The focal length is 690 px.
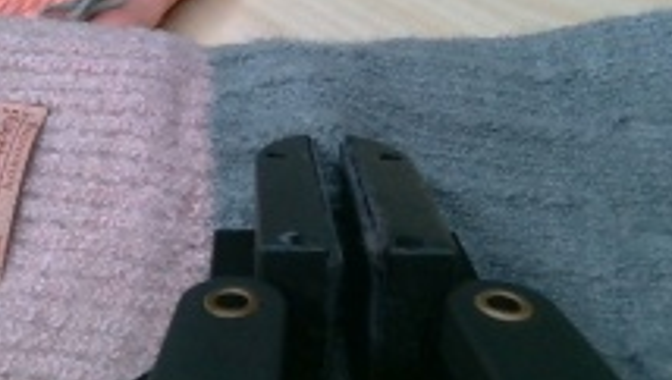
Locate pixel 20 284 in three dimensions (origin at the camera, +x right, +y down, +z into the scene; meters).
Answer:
(-0.054, 0.016, 0.113)

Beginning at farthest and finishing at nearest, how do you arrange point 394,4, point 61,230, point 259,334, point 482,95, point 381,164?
1. point 394,4
2. point 482,95
3. point 61,230
4. point 381,164
5. point 259,334

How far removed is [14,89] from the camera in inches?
5.19

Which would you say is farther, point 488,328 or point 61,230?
point 61,230

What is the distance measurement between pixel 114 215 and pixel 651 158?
10.1 cm

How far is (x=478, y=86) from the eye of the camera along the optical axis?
0.150m

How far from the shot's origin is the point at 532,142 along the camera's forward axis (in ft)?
0.468

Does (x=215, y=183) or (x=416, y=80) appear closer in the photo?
(x=215, y=183)

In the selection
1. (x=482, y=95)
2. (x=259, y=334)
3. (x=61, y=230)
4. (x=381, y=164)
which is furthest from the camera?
(x=482, y=95)

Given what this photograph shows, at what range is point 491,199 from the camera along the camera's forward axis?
0.133 metres

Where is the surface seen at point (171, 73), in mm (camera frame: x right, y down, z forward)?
(-34, -24, 137)

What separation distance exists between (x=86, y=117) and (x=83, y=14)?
8.0 centimetres

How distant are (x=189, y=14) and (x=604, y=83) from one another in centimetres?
14.4

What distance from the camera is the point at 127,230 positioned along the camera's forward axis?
4.73 inches

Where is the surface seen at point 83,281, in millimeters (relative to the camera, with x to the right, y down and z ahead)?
(-44, 16, 115)

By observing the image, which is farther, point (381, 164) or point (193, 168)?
point (193, 168)

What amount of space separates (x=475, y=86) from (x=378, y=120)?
0.97 inches

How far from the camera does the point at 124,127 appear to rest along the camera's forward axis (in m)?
0.129

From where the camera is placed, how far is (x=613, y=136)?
14.1cm

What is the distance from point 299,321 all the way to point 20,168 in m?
0.074

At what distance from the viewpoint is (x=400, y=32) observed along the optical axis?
22.3 centimetres

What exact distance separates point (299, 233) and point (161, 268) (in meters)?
0.047

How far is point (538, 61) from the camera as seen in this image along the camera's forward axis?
15.4 centimetres
